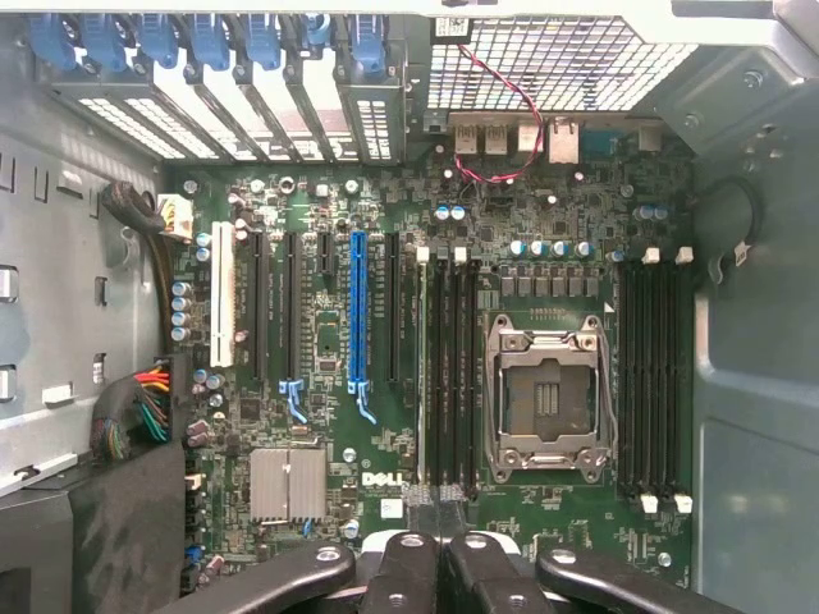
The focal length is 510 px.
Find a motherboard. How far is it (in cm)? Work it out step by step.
Location: (416, 339)
Edge pixels: (195, 365), (690, 361)
Span in the image = sqrt((690 - 195)**2 + (365 - 361)**2) = 495 px
True span ~ 30.9 cm
Distance from the camera = focal length * true span / span in the image = 510 * 30.9 / 495 = 31.8 cm
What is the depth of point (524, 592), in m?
0.074
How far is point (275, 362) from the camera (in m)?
0.314
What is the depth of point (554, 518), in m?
0.314
